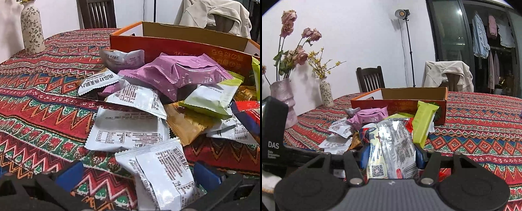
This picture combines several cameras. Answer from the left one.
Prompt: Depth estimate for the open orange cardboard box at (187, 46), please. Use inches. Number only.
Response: 10.4

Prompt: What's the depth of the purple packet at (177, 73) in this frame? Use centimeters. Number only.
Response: 18.7

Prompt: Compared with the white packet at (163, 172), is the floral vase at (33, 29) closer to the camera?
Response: No

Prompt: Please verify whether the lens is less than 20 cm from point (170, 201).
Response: Yes

